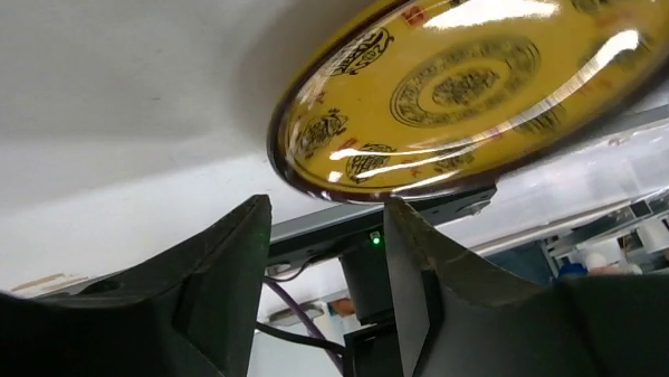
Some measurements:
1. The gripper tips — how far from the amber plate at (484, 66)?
6.9 cm
